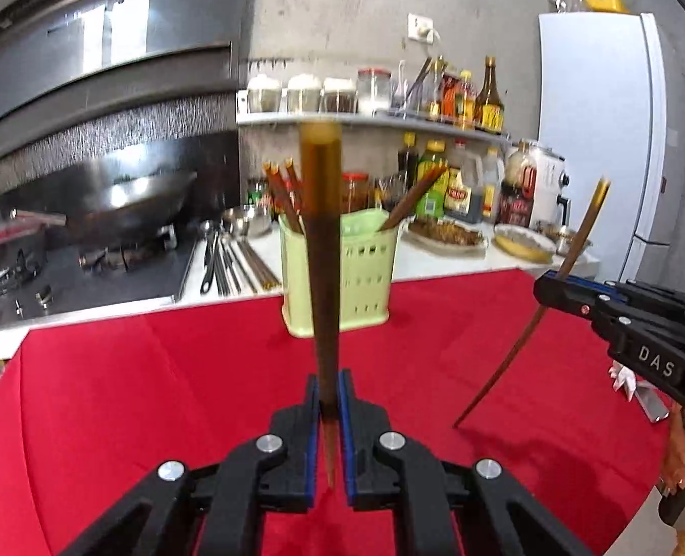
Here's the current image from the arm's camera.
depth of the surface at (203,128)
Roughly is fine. Approx. 68 centimetres.
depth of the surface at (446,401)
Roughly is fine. Approx. 30 centimetres.
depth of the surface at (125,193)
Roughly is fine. Approx. 62 centimetres.
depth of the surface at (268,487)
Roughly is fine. Approx. 6 centimetres.
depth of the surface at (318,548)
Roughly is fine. Approx. 16 centimetres.
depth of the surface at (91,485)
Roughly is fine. Approx. 16 centimetres.
